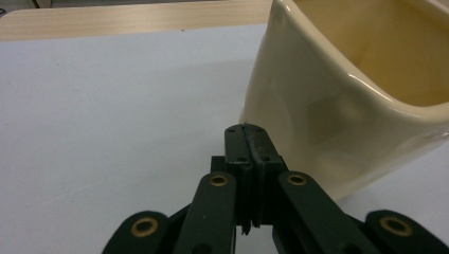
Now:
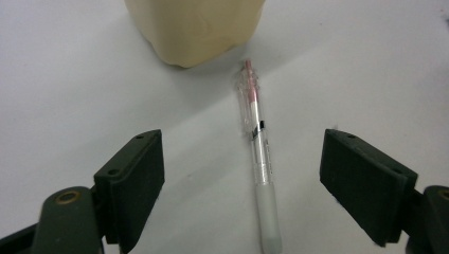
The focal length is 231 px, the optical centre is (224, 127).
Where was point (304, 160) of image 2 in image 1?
out of view
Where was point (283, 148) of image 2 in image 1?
out of view
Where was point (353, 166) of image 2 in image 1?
on the gripper
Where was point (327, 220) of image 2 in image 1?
out of view
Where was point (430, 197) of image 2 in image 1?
on the gripper
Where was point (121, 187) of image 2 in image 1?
on the gripper
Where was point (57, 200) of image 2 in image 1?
on the gripper
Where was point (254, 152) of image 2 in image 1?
out of view
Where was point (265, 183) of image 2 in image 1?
out of view
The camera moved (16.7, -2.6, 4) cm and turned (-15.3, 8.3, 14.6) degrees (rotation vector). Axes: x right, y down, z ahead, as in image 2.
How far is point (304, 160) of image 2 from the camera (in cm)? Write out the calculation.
Same point in image 1: out of view, so can't triangulate
Depth ≈ 16.6 cm
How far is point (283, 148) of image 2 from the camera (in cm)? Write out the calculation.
Same point in image 1: out of view, so can't triangulate
Depth ≈ 16.7 cm
